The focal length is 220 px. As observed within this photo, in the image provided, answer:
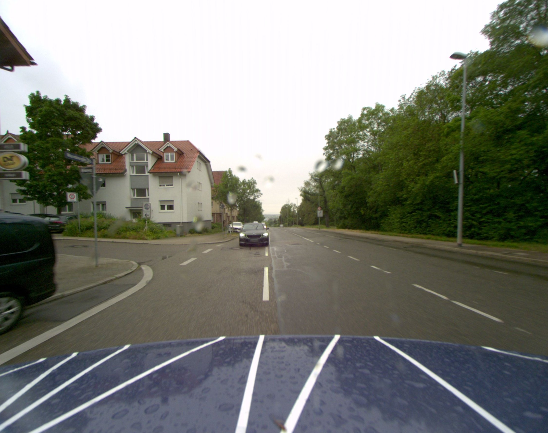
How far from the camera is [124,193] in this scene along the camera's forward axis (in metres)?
24.0

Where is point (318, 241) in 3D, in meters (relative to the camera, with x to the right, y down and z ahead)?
(2.71, 1.57, 13.99)

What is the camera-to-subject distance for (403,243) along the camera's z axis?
13079 millimetres

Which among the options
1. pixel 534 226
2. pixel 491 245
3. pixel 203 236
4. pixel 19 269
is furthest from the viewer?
pixel 203 236

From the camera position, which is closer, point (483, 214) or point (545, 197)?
point (545, 197)

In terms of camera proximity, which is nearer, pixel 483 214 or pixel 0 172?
pixel 0 172

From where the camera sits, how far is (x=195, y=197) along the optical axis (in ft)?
90.0

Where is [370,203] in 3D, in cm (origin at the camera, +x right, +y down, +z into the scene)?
(1486, -200, 3558)

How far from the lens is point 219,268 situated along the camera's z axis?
8.01 meters

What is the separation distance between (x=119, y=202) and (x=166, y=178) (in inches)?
230

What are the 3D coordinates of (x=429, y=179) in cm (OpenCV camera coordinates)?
(1040, -244, 1571)

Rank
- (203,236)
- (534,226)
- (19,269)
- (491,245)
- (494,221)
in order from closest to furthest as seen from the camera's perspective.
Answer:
(19,269), (491,245), (534,226), (494,221), (203,236)

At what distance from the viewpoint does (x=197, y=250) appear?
1252cm

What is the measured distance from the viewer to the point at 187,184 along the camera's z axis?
961 inches

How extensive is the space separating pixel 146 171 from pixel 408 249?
25672 mm

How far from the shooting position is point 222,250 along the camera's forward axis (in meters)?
12.6

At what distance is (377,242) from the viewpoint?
537 inches

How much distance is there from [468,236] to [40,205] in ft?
127

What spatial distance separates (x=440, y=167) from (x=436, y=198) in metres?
3.04

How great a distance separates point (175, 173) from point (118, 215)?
8.01m

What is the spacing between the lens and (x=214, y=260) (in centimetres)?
970

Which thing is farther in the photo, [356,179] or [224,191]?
[356,179]

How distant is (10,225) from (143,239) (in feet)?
45.7
